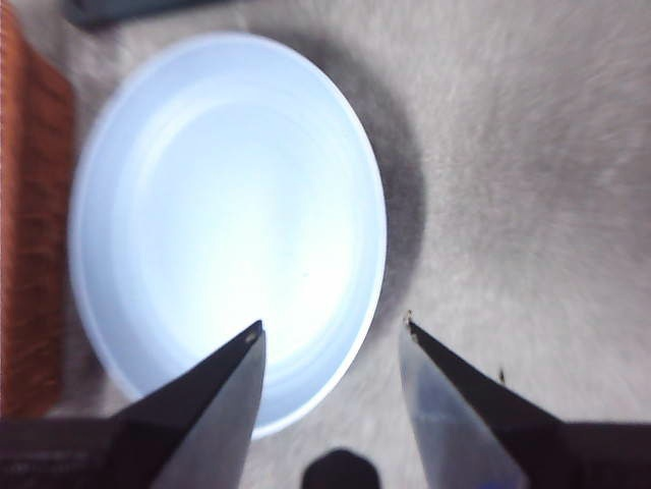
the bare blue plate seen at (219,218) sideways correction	left by 6.7 centimetres
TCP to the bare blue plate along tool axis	15.0 centimetres
